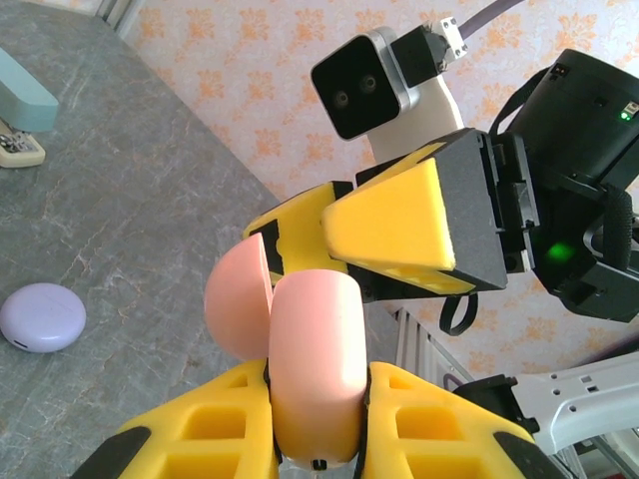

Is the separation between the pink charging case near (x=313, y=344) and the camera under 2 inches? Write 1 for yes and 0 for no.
0
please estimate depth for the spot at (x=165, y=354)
12.8 inches or so.
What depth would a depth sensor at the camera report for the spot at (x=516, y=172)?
Roughly 6.4 inches from the viewpoint.
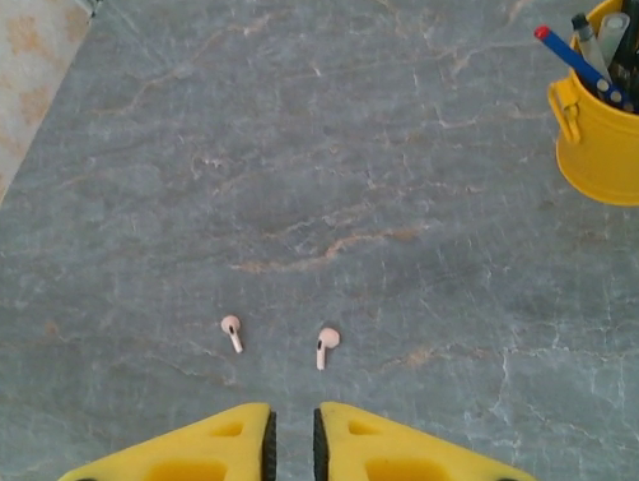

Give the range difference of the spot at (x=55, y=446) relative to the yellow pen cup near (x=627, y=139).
Roughly 6.5 inches farther from the camera.
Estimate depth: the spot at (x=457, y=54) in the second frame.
Depth: 17.9 inches.
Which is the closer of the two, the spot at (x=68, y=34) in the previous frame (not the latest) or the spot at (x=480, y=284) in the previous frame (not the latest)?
The spot at (x=480, y=284) in the previous frame (not the latest) is nearer.
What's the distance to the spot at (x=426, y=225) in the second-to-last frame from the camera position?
The depth is 4.6 inches.
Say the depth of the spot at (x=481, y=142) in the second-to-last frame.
I'd estimate 5.8 inches.
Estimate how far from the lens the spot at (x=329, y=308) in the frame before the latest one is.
The depth is 3.0 inches.
